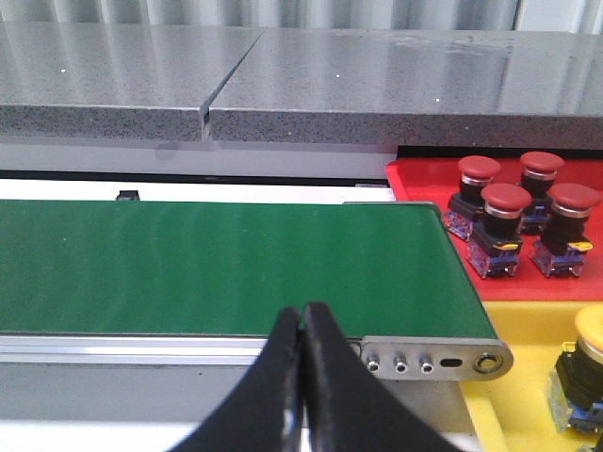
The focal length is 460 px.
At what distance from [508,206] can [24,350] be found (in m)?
0.344

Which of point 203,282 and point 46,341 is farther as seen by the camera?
point 203,282

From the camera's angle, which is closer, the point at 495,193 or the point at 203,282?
the point at 203,282

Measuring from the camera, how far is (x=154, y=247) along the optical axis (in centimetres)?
32.4

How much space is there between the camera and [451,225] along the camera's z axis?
0.463 meters

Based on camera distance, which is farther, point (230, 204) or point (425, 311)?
point (230, 204)

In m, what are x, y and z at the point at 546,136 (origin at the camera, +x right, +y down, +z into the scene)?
(0.272, -0.087, 0.513)

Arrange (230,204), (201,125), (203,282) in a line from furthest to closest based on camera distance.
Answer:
(201,125) > (230,204) > (203,282)

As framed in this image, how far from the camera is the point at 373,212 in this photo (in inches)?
14.50

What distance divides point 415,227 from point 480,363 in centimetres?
12.2

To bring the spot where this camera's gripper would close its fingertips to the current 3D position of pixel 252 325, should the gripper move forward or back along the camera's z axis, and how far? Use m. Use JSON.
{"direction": "forward", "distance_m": 0.144}

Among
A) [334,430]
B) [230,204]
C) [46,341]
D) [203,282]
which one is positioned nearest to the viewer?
[334,430]

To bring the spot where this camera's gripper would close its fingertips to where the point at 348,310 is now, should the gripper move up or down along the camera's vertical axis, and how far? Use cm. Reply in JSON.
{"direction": "down", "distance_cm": 2.4}

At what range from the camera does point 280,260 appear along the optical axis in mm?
313

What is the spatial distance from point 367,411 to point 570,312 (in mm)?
321

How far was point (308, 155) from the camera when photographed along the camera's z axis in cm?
54.9

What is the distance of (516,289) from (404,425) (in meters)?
0.365

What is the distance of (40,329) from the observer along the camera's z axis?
0.257 meters

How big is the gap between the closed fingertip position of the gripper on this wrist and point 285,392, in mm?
41

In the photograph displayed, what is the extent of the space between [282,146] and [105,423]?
34.4cm

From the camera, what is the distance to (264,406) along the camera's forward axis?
71mm

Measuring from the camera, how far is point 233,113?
20.19 inches

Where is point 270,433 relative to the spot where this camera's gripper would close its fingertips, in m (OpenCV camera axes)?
(-0.007, -0.002, -0.053)

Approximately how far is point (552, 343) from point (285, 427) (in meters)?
0.334

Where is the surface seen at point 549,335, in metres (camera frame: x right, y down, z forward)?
(0.180, 0.086, 0.335)

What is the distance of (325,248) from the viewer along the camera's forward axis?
327mm

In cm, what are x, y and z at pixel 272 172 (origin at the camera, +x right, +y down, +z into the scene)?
(-3.2, -5.2, 56.6)
